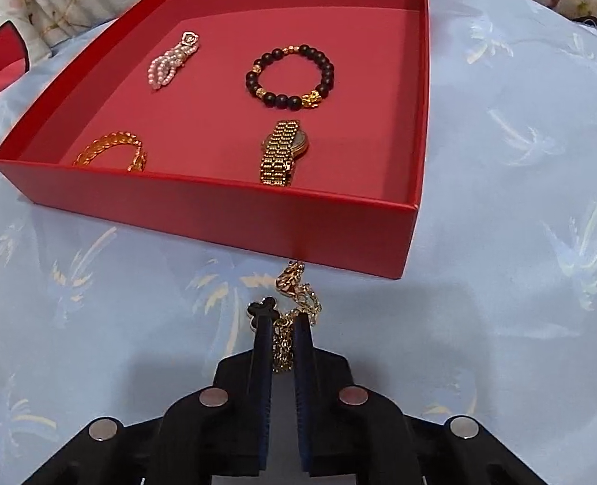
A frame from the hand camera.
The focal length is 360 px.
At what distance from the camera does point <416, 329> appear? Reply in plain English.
0.124 m.

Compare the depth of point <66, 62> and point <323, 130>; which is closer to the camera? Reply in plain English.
Going with point <323, 130>.

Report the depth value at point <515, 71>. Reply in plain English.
0.190 m.

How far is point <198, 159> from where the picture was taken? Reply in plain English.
Roughly 0.188 m from the viewpoint.

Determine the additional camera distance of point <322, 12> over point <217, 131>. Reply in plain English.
0.058 m more distance.

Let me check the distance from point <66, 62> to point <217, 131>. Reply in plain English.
Just about 0.312 m.

